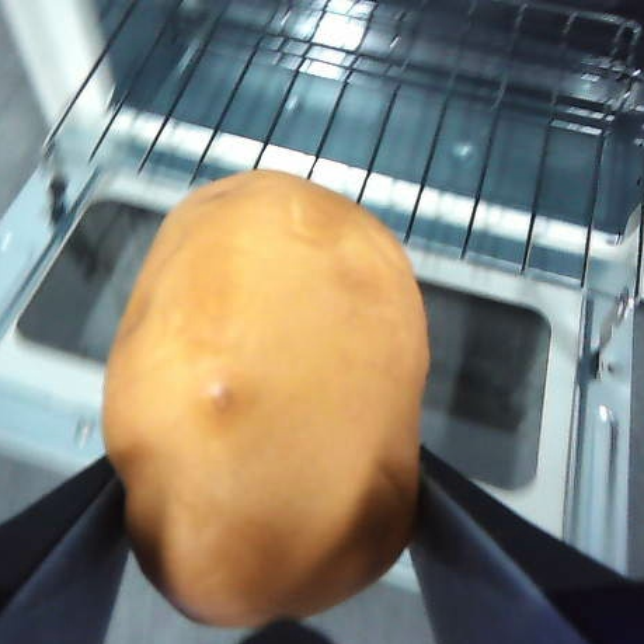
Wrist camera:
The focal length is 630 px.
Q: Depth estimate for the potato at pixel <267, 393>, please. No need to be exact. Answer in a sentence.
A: By my estimate, the potato at pixel <267, 393> is 9 cm from the camera.
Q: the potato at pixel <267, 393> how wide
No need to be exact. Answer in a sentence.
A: A grasp on the potato at pixel <267, 393> requires a jaw opening of about 5 cm.
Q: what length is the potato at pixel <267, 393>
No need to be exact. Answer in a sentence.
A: The estimate for the length of the potato at pixel <267, 393> is 8 cm.
